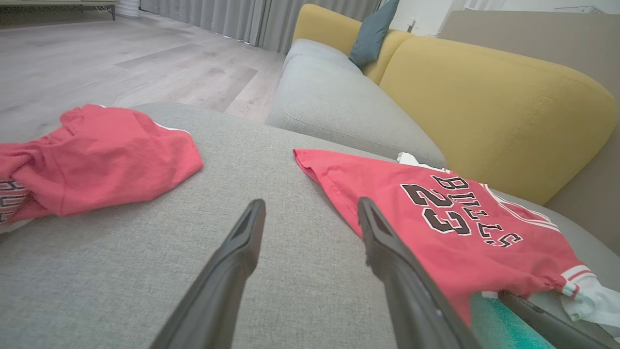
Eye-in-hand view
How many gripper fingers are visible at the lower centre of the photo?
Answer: Two gripper fingers are visible.
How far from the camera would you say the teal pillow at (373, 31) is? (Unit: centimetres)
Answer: Approximately 168.6 cm.
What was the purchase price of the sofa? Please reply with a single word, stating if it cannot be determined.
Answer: Unknown.
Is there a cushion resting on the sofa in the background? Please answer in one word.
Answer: Yes.
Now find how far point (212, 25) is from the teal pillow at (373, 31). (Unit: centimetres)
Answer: Roughly 255.4 cm.
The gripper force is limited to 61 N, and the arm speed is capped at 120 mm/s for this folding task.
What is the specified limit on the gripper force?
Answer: The gripper force is limited to 61 N.
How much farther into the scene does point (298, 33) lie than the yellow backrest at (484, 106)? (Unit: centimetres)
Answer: 183.5 cm farther.
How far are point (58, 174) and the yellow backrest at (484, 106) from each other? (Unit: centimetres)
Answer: Estimated: 91.6 cm.
